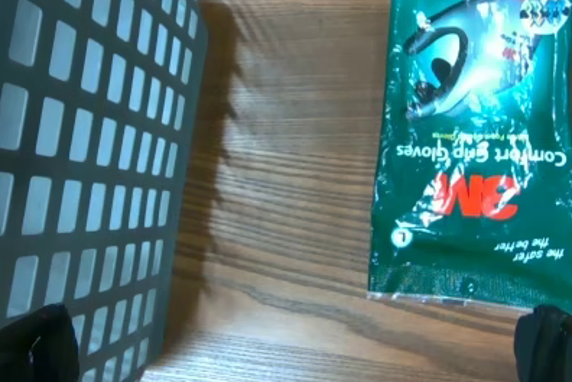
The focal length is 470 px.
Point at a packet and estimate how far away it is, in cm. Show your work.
Pixel: (477, 184)
Edges: (384, 107), (569, 110)
Size in the image = √((569 - 384)² + (110 - 107)²) = 185 px
Real size ≈ 12.6 cm
Distance = focal length · real size / size in the image = 470 · 12.6 / 185 = 32.0 cm
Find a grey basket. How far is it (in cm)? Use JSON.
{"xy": [31, 41], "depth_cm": 19.8}
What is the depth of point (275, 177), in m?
0.386
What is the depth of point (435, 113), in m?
0.345
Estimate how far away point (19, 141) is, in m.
0.197
